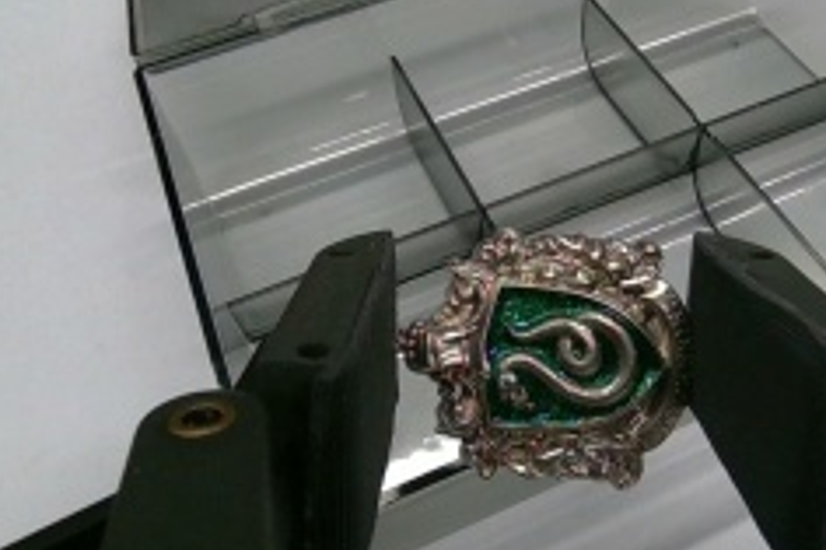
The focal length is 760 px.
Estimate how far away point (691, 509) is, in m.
0.158
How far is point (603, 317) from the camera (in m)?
0.089
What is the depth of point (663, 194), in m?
0.197
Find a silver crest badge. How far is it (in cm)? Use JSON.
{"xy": [547, 348], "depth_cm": 9.0}
